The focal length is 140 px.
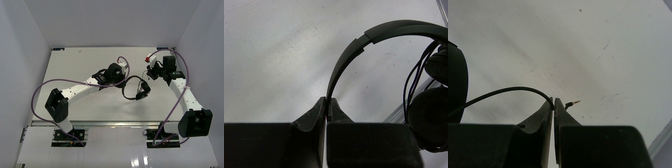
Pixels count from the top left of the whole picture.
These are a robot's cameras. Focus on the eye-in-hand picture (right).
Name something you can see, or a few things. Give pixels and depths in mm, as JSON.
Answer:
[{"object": "metal plug", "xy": [571, 103], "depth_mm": 331}]

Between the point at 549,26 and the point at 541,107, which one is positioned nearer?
the point at 541,107

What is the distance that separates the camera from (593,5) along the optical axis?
0.35 m

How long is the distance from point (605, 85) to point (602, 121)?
0.289 ft

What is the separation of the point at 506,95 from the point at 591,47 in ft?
0.76

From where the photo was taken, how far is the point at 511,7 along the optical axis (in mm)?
322

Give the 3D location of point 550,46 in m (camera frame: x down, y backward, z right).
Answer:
(-0.089, -0.331, -0.022)

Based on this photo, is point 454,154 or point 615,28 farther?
point 615,28

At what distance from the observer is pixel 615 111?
348 millimetres

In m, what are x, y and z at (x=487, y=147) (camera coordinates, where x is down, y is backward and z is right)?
(0.015, -0.031, -0.017)

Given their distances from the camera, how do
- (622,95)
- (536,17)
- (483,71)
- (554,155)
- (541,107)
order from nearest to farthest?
(554,155)
(541,107)
(483,71)
(536,17)
(622,95)

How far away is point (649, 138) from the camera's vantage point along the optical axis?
35.9cm

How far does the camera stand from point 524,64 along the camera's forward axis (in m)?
0.32

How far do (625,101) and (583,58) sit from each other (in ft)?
0.50

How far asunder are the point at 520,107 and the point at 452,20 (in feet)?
0.78

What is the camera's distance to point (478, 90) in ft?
0.99

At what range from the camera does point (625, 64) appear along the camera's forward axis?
35.8 cm

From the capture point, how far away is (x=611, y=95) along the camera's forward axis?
348mm
